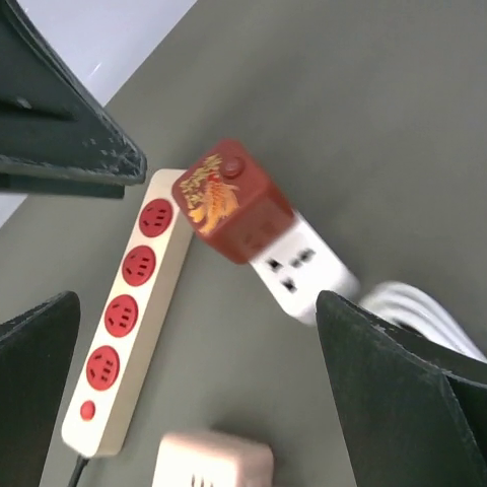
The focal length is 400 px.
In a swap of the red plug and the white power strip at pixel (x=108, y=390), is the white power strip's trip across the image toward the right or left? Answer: Right
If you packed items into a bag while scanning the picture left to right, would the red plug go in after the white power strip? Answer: Yes
